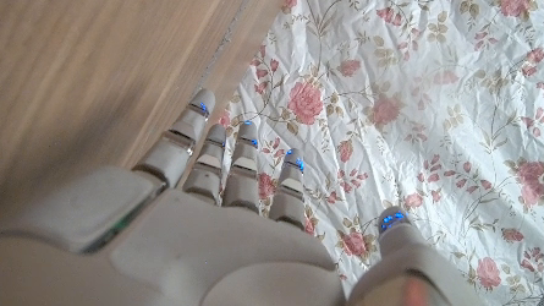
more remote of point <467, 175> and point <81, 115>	point <467, 175>
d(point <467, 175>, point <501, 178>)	3.1 in
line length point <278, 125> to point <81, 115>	17.8 in
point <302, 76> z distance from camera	22.8 in
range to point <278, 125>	22.8 in
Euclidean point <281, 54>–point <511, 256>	26.1 in
